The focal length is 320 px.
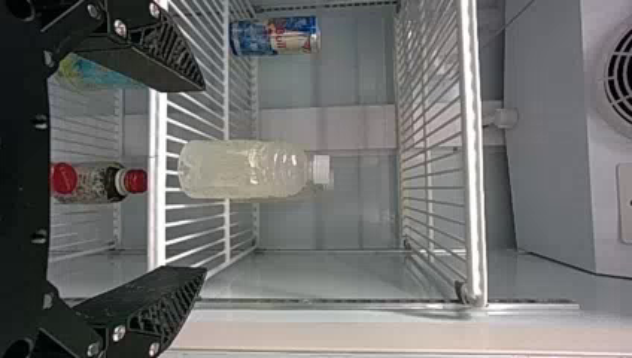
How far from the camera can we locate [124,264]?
20.10 inches

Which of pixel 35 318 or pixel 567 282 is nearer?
pixel 35 318

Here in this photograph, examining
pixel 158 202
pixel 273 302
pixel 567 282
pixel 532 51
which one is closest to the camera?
pixel 158 202

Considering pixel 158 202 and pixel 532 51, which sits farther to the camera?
pixel 532 51

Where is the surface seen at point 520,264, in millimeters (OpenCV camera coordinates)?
(285, 124, 458)

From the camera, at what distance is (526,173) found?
0.532 meters

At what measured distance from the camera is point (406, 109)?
567 mm

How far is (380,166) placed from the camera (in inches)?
24.77

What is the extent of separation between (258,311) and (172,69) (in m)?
0.243

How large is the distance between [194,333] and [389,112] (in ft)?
1.605

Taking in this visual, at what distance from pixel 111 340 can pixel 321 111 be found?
55.8 centimetres

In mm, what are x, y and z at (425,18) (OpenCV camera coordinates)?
(138, -211, 427)

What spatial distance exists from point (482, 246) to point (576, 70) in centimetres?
32.0

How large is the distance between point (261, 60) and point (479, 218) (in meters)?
0.531

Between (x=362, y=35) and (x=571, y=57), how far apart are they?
0.348 meters

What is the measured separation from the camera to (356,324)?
0.272 meters

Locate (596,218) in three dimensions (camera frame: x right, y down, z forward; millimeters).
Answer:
(344, 51, 399)

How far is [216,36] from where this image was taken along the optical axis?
0.464 m

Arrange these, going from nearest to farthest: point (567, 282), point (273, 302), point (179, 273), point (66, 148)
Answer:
1. point (179, 273)
2. point (273, 302)
3. point (567, 282)
4. point (66, 148)

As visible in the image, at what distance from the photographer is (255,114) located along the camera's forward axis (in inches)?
24.81

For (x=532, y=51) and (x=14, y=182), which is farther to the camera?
(x=532, y=51)

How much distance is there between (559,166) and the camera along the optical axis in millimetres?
456

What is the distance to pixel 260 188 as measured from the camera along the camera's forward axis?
0.319 metres
